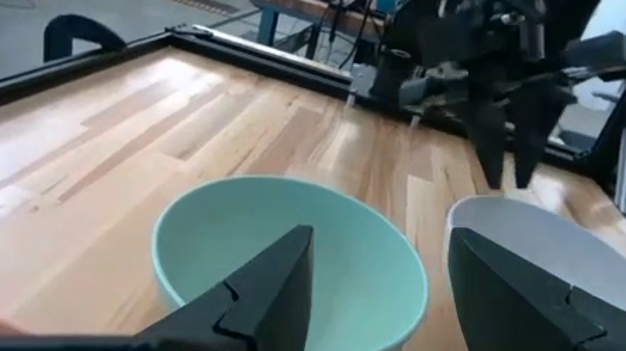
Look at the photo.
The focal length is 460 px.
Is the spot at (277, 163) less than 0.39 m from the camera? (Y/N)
N.
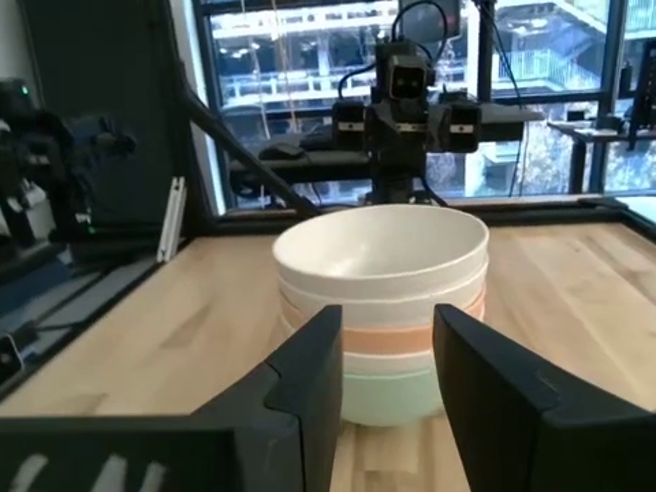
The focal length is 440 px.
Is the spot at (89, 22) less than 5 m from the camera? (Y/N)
Y.
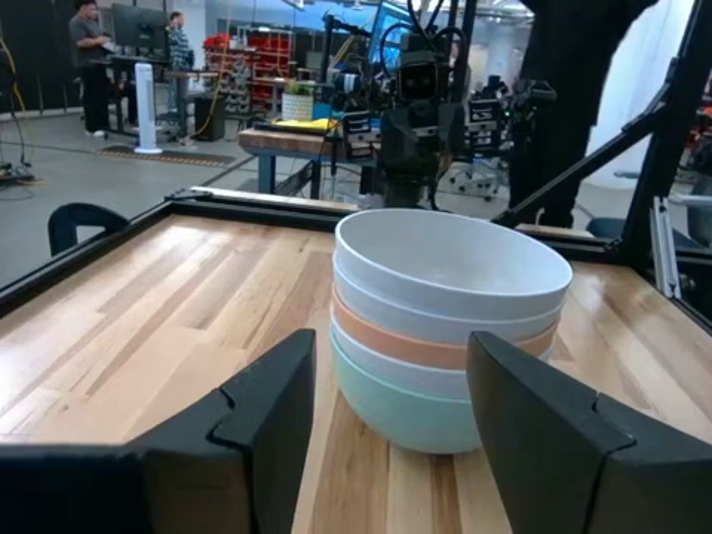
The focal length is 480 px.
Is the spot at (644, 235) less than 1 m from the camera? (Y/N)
Y.
